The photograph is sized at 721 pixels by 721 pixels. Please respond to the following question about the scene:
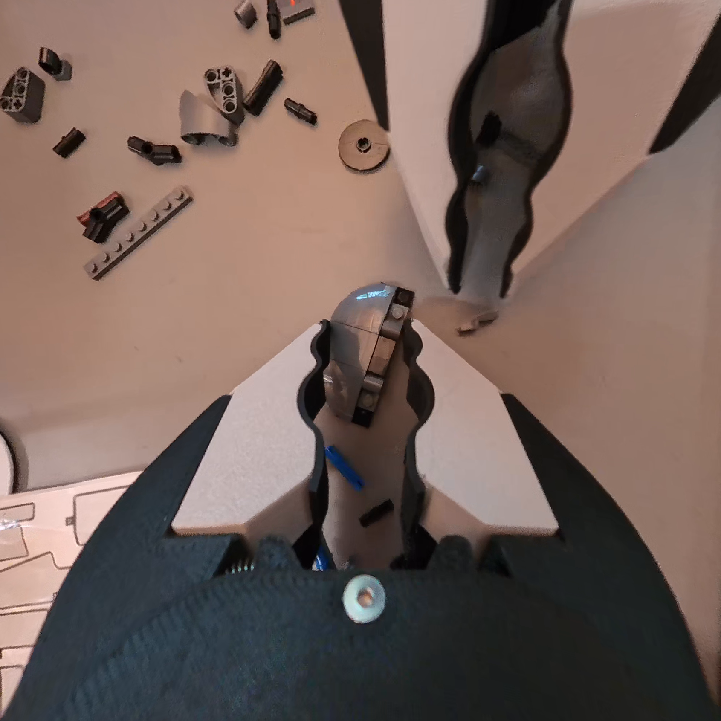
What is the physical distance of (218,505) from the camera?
0.066m

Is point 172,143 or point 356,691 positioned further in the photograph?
point 172,143

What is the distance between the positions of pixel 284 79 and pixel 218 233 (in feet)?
0.267

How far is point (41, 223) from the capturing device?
181mm

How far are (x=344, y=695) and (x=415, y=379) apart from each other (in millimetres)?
77

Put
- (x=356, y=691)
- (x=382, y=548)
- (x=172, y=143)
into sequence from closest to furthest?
(x=356, y=691)
(x=382, y=548)
(x=172, y=143)

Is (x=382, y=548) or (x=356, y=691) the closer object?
(x=356, y=691)

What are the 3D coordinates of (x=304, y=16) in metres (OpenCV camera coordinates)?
(-0.027, -0.167, 0.168)

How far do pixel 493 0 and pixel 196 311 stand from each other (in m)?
0.154

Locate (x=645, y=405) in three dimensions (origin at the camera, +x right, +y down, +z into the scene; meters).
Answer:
(0.120, 0.019, 0.143)

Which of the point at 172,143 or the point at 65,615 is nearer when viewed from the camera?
the point at 65,615

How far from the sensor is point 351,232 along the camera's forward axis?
162 mm

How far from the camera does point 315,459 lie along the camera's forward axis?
75 mm

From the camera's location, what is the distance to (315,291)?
0.533 feet

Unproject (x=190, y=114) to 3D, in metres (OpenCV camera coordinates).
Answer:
(-0.080, -0.116, 0.163)

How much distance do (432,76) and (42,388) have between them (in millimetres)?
218

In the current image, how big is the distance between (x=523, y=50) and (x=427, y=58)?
0.112 m

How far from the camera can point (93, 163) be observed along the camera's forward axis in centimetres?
17.9

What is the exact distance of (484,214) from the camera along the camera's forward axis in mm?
154

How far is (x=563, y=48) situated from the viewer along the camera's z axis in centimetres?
7.1

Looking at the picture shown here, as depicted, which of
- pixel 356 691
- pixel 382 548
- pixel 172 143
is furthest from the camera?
pixel 172 143

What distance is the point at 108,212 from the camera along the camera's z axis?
0.169 metres

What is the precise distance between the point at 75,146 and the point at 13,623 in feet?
0.777
